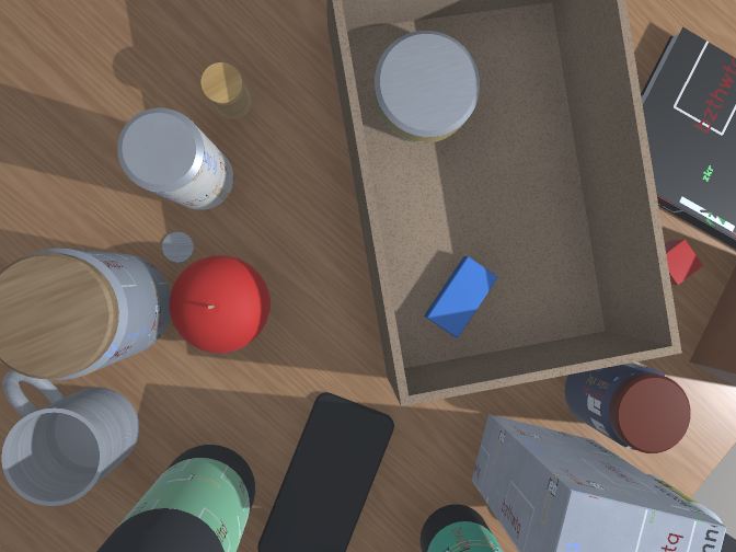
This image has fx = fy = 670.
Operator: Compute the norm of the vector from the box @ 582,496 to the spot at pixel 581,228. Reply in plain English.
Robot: Roughly 0.269 meters.
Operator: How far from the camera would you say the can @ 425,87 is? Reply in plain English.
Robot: Maybe 0.531 meters.
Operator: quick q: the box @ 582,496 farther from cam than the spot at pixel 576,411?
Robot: no
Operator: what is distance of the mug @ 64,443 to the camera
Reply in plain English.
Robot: Maybe 0.553 meters.
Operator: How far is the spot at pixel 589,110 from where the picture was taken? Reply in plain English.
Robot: It's about 0.531 meters away.
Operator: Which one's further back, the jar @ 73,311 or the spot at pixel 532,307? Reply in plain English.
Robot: The spot at pixel 532,307 is further away.
